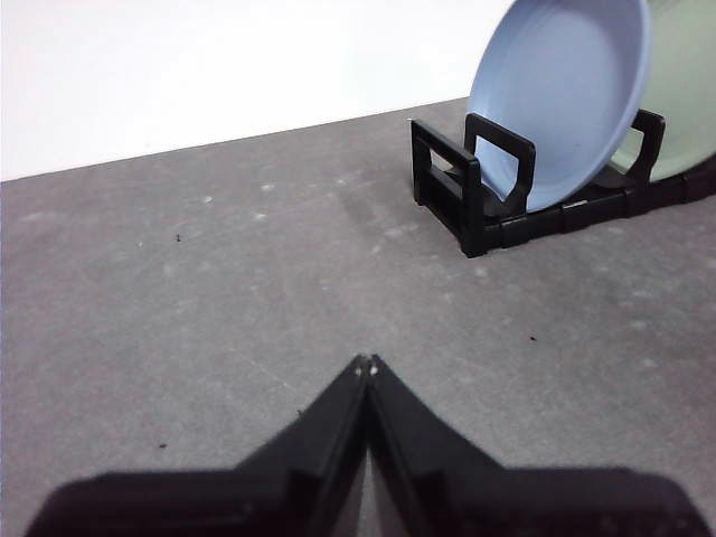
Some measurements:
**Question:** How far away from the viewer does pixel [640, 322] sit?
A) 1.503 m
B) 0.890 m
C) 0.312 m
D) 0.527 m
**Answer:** C

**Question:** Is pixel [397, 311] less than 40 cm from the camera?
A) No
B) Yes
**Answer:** B

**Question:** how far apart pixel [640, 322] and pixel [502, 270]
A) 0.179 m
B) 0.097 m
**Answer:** B

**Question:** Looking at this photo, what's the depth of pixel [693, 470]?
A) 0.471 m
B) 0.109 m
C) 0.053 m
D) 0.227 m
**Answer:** D

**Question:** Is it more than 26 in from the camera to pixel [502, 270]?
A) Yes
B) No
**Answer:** B

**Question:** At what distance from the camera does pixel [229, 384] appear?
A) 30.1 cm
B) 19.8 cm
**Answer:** A

